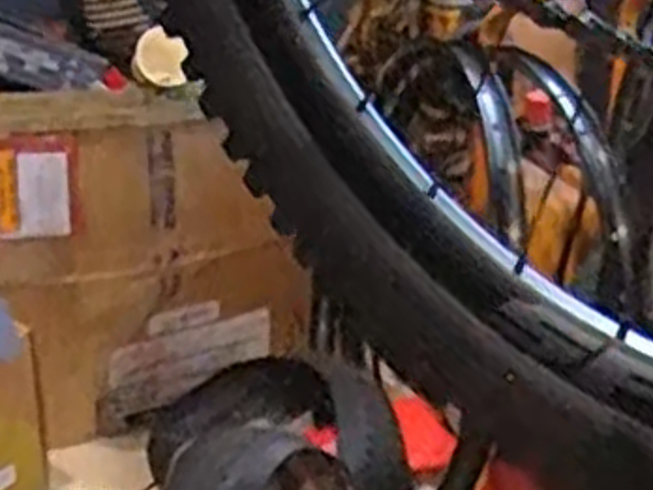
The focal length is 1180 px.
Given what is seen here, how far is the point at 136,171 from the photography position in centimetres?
145.4

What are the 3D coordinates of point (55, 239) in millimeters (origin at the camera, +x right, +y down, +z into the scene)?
(-335, -7, 1456)

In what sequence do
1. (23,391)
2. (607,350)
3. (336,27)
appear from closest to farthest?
(607,350), (23,391), (336,27)

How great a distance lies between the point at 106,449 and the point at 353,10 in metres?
0.709

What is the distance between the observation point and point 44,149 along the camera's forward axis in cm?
140.4

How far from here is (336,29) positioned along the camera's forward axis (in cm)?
172.2

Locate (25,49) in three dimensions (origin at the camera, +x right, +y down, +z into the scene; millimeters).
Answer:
(-356, -231, 1383)

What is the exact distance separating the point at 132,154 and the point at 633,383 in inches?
41.70

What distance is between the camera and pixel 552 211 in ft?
4.635

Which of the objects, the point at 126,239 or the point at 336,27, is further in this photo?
the point at 336,27

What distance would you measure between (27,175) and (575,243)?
66.5 centimetres

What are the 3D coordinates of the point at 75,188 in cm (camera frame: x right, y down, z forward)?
(-30.4, -6.8, 142.6)

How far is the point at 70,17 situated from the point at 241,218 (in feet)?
1.230

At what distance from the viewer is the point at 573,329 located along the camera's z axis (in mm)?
480

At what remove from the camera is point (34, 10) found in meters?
1.602

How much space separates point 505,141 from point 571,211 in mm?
258

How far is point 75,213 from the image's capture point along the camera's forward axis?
1.452 metres

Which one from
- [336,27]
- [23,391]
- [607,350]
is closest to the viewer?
[607,350]

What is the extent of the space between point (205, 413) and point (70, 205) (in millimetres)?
339

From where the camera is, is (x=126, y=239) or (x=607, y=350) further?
(x=126, y=239)

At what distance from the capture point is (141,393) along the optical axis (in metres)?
1.604

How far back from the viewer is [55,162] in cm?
141.6
